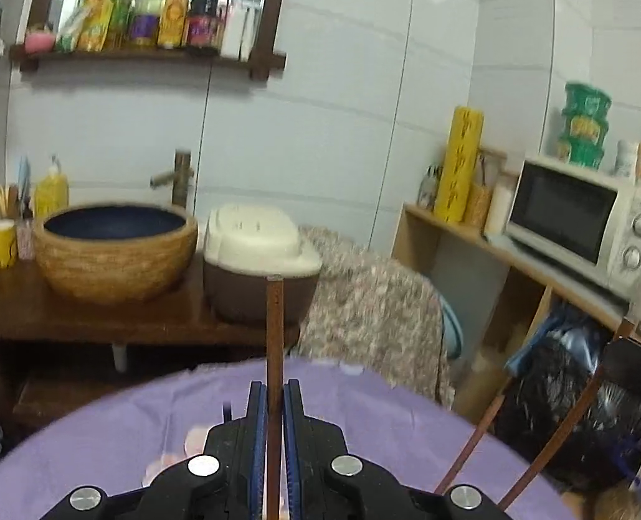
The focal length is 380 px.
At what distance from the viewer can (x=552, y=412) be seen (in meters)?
0.632

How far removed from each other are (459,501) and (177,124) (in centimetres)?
108.4

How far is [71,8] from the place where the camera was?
2.387 feet

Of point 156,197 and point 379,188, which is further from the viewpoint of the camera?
point 379,188

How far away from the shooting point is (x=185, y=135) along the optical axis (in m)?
0.984

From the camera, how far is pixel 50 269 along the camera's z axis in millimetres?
609

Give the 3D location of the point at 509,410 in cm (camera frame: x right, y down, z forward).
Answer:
(44.0, 32.8, 74.8)

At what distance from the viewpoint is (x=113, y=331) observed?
622 millimetres

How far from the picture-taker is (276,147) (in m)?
1.091

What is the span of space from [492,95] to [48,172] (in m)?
1.395

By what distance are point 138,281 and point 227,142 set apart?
53.1 centimetres

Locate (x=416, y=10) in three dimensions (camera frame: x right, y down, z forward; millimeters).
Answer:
(347, -850, 1070)

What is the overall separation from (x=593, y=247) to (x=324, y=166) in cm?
80.0

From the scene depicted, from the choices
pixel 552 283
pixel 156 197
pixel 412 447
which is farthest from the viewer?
pixel 156 197

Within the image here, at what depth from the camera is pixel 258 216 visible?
0.795 meters

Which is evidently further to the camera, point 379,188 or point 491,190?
point 379,188

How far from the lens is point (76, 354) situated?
879 millimetres

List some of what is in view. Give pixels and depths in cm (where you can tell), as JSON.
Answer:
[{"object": "basin", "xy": [116, 251], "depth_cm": 61.8}, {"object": "brown chopstick", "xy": [273, 344]}, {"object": "microwave", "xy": [580, 217], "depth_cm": 76.4}, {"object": "purple flowered cloth", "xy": [100, 456], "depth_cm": 34.4}]
